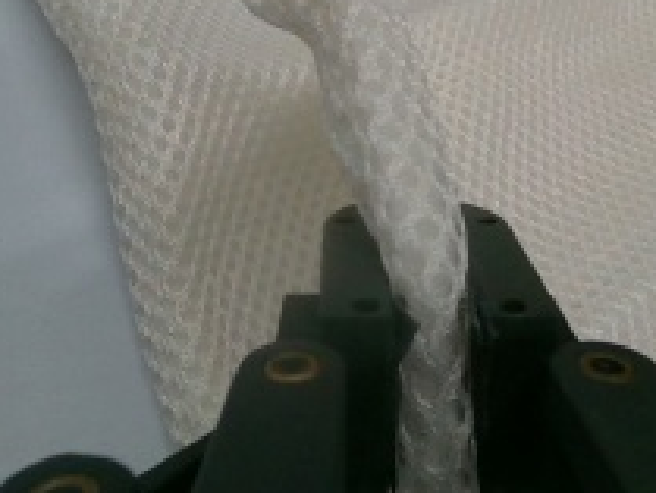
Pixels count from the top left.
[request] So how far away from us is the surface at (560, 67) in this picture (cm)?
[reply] It's about 20.1 cm away.
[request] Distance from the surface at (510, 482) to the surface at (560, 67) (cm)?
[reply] approx 15.4 cm
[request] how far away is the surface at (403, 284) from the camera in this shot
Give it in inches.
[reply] The surface at (403, 284) sits about 3.5 in away.
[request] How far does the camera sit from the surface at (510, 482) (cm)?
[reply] 8.0 cm from the camera.
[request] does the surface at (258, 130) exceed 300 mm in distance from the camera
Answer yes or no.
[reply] no
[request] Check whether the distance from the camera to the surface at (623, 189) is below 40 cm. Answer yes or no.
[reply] yes
